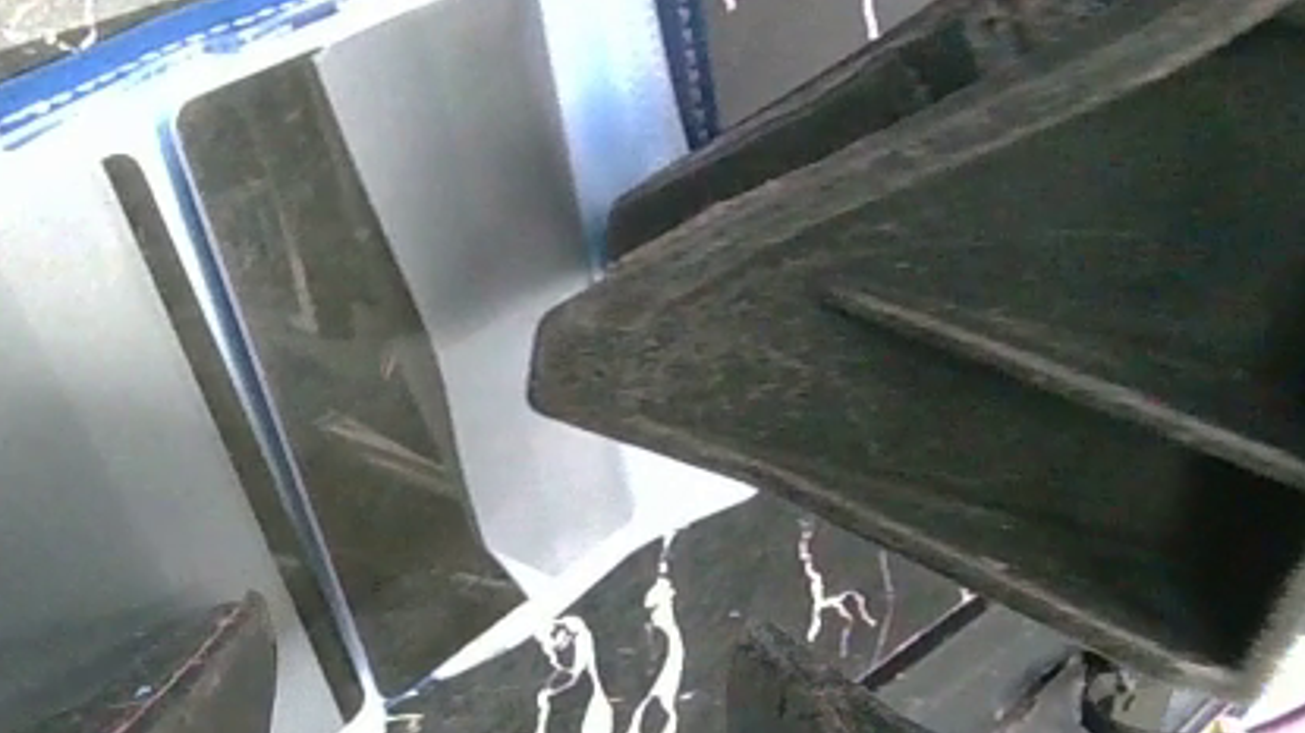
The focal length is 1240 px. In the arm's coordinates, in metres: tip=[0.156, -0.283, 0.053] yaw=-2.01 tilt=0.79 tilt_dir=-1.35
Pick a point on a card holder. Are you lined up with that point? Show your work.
Card holder: at (143, 338)
Going straight down, the gripper lands at: (372, 564)
Offset right in the picture: about -0.029 m
Offset up in the picture: about 0.037 m
Picture right, in the arm's axes = (cos(yaw), sin(yaw)) = (cos(-2.01), sin(-2.01)) = (-0.425, -0.905)
Picture up, in the arm's axes = (-sin(yaw), cos(yaw)) = (0.905, -0.425)
Move = offset right * picture right + offset up * picture up = -0.029 * (-0.425, -0.905) + 0.037 * (0.905, -0.425) = (0.046, 0.011) m
New position = tip + move = (0.156, -0.283) + (0.046, 0.011) = (0.202, -0.272) m
Length of the move = sqrt(0.046^2 + 0.011^2) = 0.047 m
Lined up (within 0.02 m)? 0.047 >= 0.02, so no
